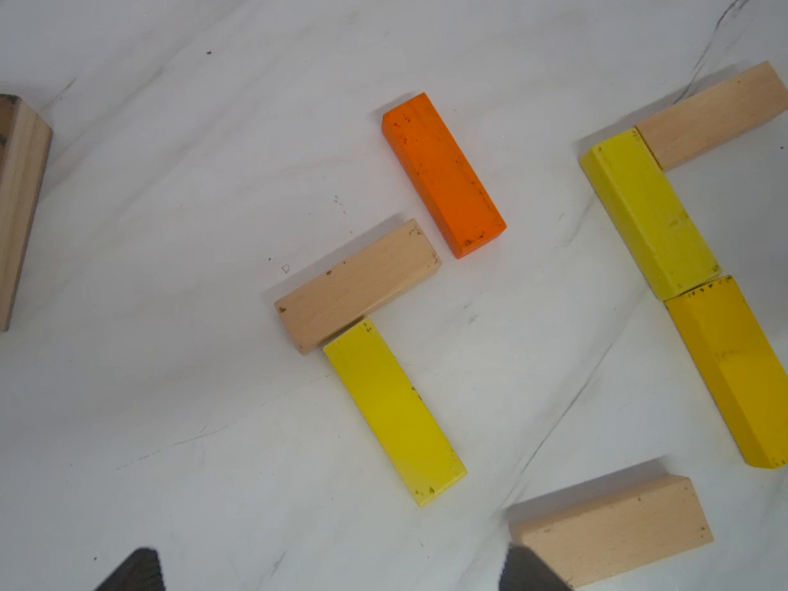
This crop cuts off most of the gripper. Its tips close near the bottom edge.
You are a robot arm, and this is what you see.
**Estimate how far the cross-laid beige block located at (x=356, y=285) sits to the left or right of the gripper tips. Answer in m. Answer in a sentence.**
The lateral move that lines the hand up with the cross-laid beige block located at (x=356, y=285) is 0.012m right.

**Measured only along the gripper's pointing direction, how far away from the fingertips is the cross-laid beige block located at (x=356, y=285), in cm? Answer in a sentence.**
Along the tool axis, the cross-laid beige block located at (x=356, y=285) sits beyond the tool tip by 15.4cm.

